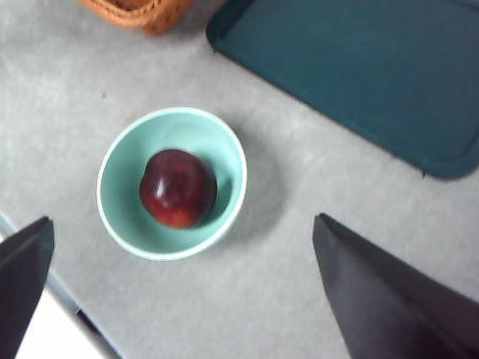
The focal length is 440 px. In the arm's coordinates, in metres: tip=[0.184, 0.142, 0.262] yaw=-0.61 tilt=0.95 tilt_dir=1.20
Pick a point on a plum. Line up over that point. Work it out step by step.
Plum: at (178, 188)
Where the gripper would land: (285, 327)
Gap right in the picture ≈ -0.064 m
Gap up in the picture ≈ 0.091 m
Picture right, in the arm's axes = (cos(yaw), sin(yaw)) = (cos(-0.61), sin(-0.61)) = (0.820, -0.573)
Picture up, in the arm's axes = (-sin(yaw), cos(yaw)) = (0.573, 0.820)
Move = gap right * picture right + gap up * picture up = -0.064 * (0.820, -0.573) + 0.091 * (0.573, 0.820) = (0.000, 0.111) m
New position = tip + move = (0.184, 0.142) + (0.000, 0.111) = (0.184, 0.253) m
Distance to move = sqrt(0.000^2 + 0.111^2) = 0.111 m
Already lined up (within 0.02 m)? 0.111 >= 0.02, so no
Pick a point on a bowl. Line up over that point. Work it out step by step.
Bowl: at (119, 159)
Where the gripper would land: (285, 327)
Gap right in the picture ≈ -0.122 m
Gap up in the picture ≈ 0.129 m
Picture right, in the arm's axes = (cos(yaw), sin(yaw)) = (cos(-0.61), sin(-0.61)) = (0.820, -0.573)
Picture up, in the arm's axes = (-sin(yaw), cos(yaw)) = (0.573, 0.820)
Move = gap right * picture right + gap up * picture up = -0.122 * (0.820, -0.573) + 0.129 * (0.573, 0.820) = (-0.026, 0.176) m
New position = tip + move = (0.184, 0.142) + (-0.026, 0.176) = (0.158, 0.318) m
Distance to move = sqrt((-0.026)^2 + 0.176^2) = 0.178 m
Already lined up (within 0.02 m)? 0.178 >= 0.02, so no
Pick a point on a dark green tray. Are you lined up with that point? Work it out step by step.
Dark green tray: at (362, 47)
Where the gripper would land: (285, 327)
Gap right in the picture ≈ 0.093 m
Gap up in the picture ≈ 0.226 m
Picture right, in the arm's axes = (cos(yaw), sin(yaw)) = (cos(-0.61), sin(-0.61)) = (0.820, -0.573)
Picture up, in the arm's axes = (-sin(yaw), cos(yaw)) = (0.573, 0.820)
Move = gap right * picture right + gap up * picture up = 0.093 * (0.820, -0.573) + 0.226 * (0.573, 0.820) = (0.206, 0.132) m
New position = tip + move = (0.184, 0.142) + (0.206, 0.132) = (0.390, 0.274) m
Distance to move = sqrt(0.206^2 + 0.132^2) = 0.245 m
Lined up (within 0.02 m)? 0.245 >= 0.02, so no
